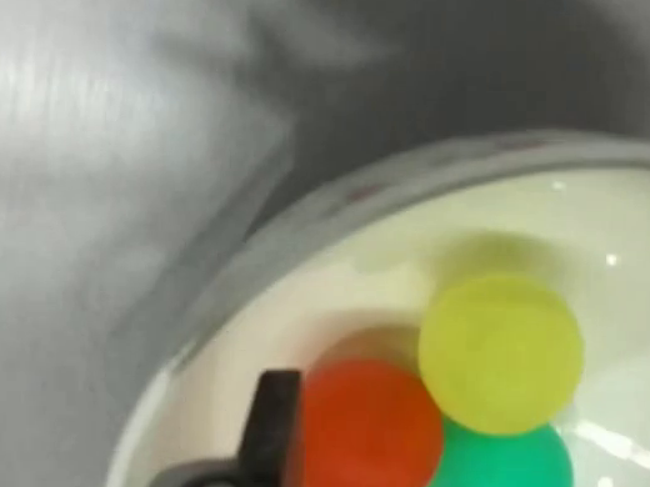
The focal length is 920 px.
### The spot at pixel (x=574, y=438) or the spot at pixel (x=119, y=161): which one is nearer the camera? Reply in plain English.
That's the spot at pixel (x=119, y=161).

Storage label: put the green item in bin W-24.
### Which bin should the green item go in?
Bin W-24

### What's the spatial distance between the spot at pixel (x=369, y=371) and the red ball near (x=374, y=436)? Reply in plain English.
About 1.6 cm.

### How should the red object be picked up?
Grip it gently around its middle

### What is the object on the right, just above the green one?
It is a yellow ball.

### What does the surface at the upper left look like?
Smooth, grey and metallic-looking

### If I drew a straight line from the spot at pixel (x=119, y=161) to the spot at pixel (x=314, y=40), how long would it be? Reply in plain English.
It comes to 5.3 cm.

